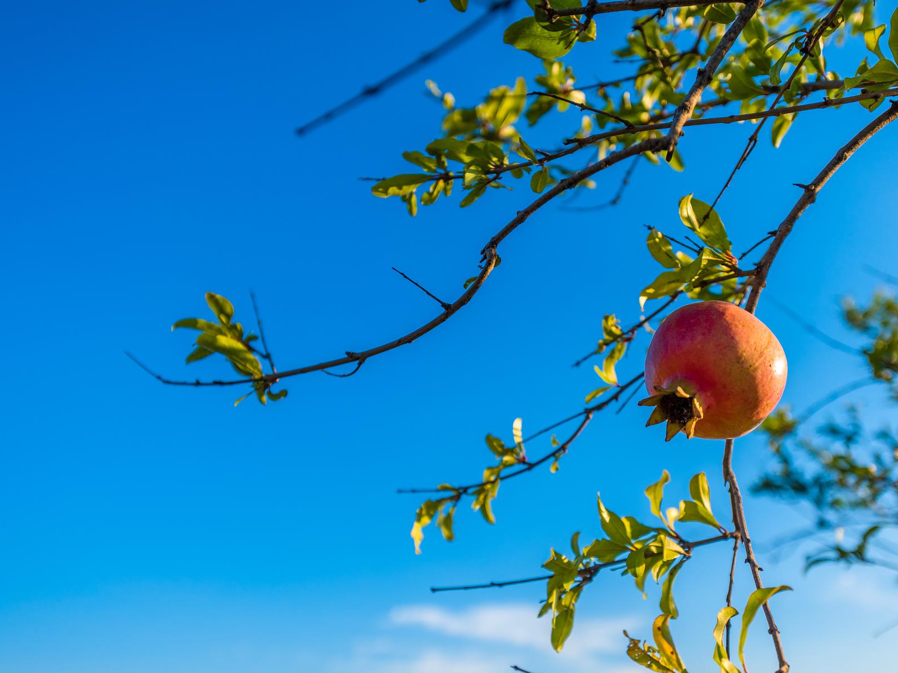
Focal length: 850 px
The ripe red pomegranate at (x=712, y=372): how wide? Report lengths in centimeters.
8.1
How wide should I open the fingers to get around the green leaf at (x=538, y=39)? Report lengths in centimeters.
2.1
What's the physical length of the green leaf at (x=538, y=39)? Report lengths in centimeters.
4.0
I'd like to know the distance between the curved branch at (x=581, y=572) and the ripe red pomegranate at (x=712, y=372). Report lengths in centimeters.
18.8
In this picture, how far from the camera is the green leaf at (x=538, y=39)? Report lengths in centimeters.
49.7
